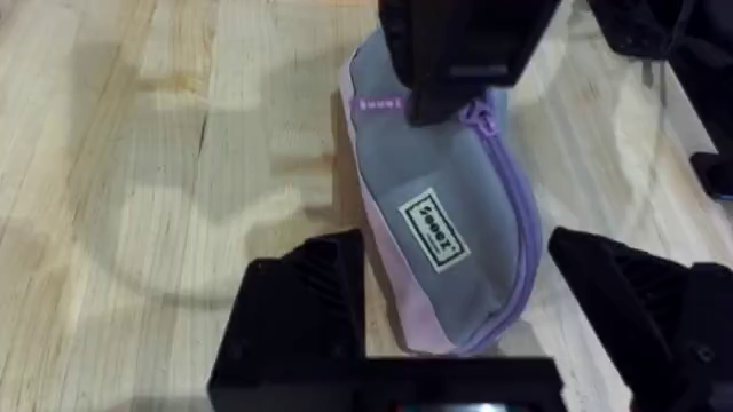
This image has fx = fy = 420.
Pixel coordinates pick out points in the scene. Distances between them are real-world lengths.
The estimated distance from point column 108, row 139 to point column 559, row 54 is 39.2 centimeters.
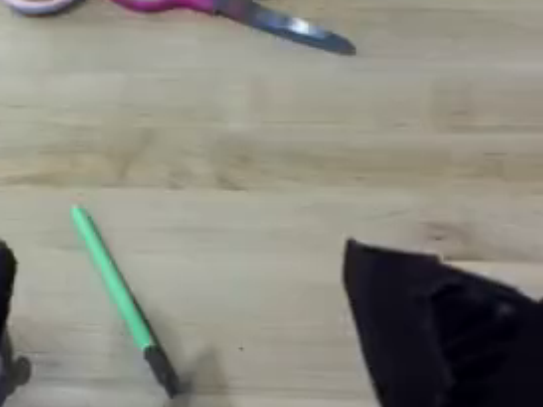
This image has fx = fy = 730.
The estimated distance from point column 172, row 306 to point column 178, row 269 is 2.5 centimeters.
